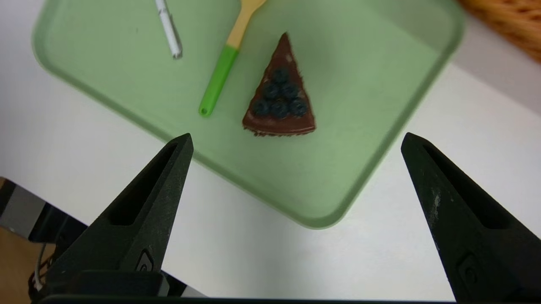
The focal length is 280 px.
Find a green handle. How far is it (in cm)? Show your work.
Pixel: (230, 52)
Opposite edges: (202, 115), (232, 47)
Size in the image = √((232 − 202)² + (115 − 47)²) = 74 px
Real size ≈ 7.7 cm
Depth = focal length × real size ÷ size in the image = 280 × 7.7 ÷ 74 = 29.1 cm
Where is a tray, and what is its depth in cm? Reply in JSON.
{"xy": [374, 45], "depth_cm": 27.9}
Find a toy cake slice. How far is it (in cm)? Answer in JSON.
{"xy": [279, 116], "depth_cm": 24.4}
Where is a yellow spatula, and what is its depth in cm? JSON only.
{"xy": [235, 35], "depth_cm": 27.2}
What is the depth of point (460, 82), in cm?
28.2
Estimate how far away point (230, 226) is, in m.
0.313
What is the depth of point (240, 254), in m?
0.318
